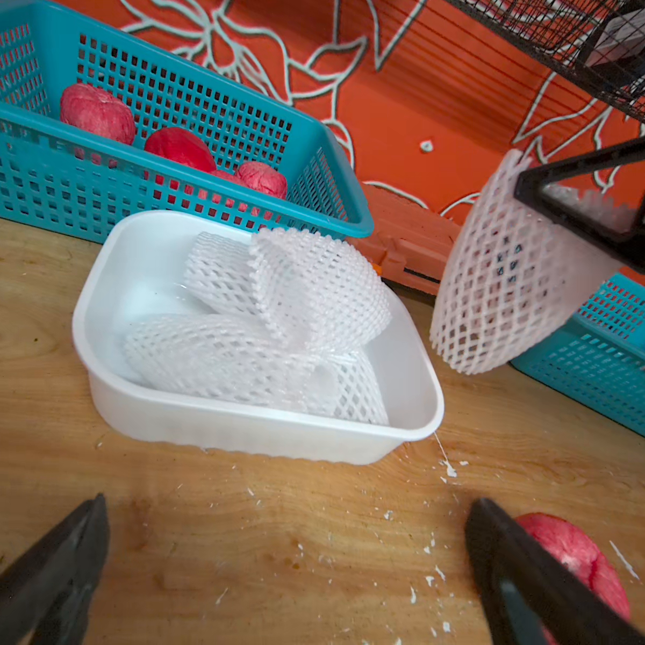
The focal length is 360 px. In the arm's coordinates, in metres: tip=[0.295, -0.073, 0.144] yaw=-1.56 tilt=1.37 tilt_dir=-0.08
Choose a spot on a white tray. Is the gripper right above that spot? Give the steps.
White tray: pixel (270, 429)
Spot straight below the gripper: (186, 632)
Offset right in the picture ≈ 0.021 m
Offset up in the picture ≈ 0.078 m
Picture right, in the arm's axes = (cos(yaw), sin(yaw)) = (cos(-1.56), sin(-1.56)) = (0.011, -1.000)
Picture up, in the arm's axes = (-sin(yaw), cos(yaw)) = (1.000, 0.011)
Move = offset right × picture right + offset up × picture up = 0.021 × (0.011, -1.000) + 0.078 × (1.000, 0.011) = (0.078, -0.020) m
Target = tip + move = (0.295, -0.073) + (0.078, -0.020) = (0.373, -0.093) m
Length of the move = √(0.078² + (-0.020)²) = 0.081 m
Lined up (within 0.02 m)? 0.081 ≥ 0.02, so no
